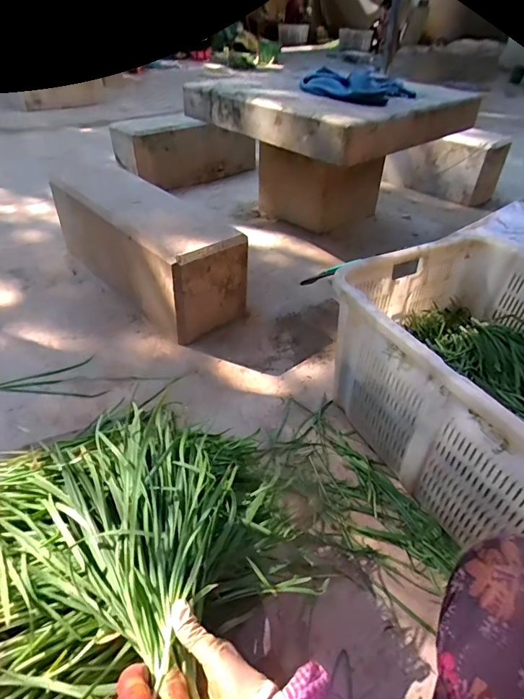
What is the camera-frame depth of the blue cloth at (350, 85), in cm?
134.0
